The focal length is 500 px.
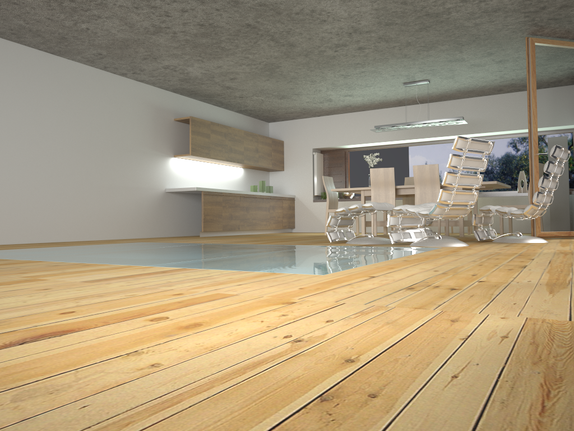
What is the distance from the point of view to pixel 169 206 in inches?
327

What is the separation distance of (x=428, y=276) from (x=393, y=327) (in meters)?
1.09

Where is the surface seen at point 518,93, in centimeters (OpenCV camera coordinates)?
(403, -186, 863)

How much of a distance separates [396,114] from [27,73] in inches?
253

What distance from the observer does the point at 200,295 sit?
1.67 m

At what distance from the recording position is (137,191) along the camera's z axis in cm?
771

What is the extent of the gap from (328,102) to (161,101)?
3064 mm

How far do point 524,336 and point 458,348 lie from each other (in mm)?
188

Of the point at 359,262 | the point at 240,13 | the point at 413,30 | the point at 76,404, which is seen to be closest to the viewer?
the point at 76,404

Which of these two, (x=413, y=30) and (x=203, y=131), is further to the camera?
(x=203, y=131)

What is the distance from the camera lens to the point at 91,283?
2017mm

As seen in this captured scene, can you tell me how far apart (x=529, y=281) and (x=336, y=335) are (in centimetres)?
123

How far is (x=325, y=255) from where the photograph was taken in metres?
3.56

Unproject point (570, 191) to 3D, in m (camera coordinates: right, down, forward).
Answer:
(3.44, -0.11, 6.03)

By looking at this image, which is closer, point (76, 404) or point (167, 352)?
point (76, 404)

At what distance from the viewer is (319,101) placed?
363 inches

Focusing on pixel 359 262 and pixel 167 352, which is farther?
pixel 359 262

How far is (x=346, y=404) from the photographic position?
667 mm

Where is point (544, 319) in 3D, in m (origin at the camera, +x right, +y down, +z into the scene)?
(0.63, 0.29, 1.22)

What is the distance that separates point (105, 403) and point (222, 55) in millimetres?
6356

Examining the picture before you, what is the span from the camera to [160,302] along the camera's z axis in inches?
60.0

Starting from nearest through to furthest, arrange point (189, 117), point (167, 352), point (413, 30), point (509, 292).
point (167, 352) → point (509, 292) → point (413, 30) → point (189, 117)

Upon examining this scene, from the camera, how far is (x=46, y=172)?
637 cm
